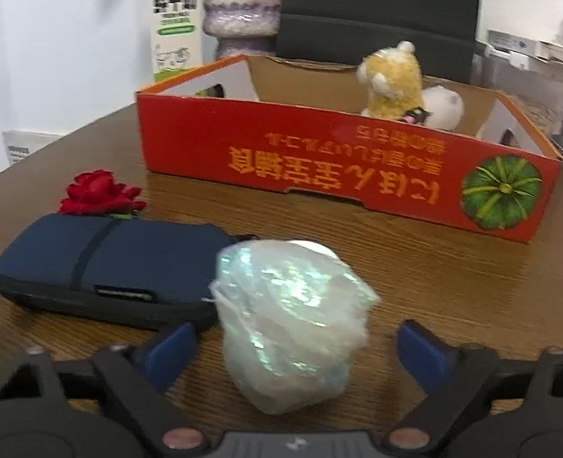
What's the as-the-crow-flies distance from the spot at column 243, row 289 to the spot at column 60, row 51?
A: 45cm B: 92cm
Answer: B
Measure how much further back the spot at column 60, row 51 is relative to the spot at column 537, row 244.
A: 49cm B: 101cm
Answer: A
In three-dimensional space, how far apart are the spot at column 224, row 13 and the spot at column 438, row 186?
A: 22cm B: 38cm
Answer: B
What distance separates the spot at column 14, row 365 from the camera?
A: 7cm B: 5cm
Answer: A
Between the spot at column 243, row 289 and the spot at column 438, row 186, which is further from where the shot was taken?
A: the spot at column 438, row 186 B: the spot at column 243, row 289
Answer: A
What distance is the spot at column 365, row 373 from the camera at?
A: 26cm B: 16cm
Answer: B
